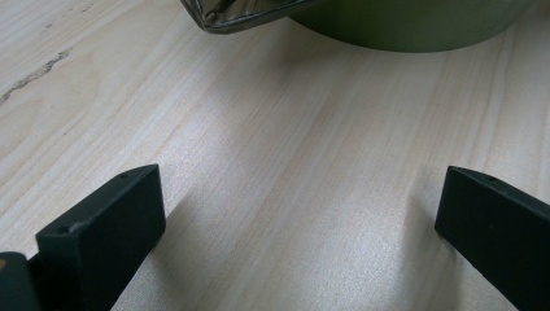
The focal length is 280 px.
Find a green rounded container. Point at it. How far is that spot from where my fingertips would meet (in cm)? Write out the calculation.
Where the fingertips would meet: pixel (299, 174), depth ≈ 11.4 cm
Green rounded container: pixel (391, 25), depth ≈ 12.1 cm
Forward = object depth - fingertip depth = 12.1 - 11.4 = 0.7 cm
Right of the fingertips ≈ 4.1 cm
Down from the fingertips ≈ -6.4 cm
Straight-line distance = √(forward² + right² + down²) = √(0.7² + 4.1² + (-6.4)²) = 7.6 cm
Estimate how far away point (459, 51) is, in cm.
13.4
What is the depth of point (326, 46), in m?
0.135
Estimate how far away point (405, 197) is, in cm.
10.2
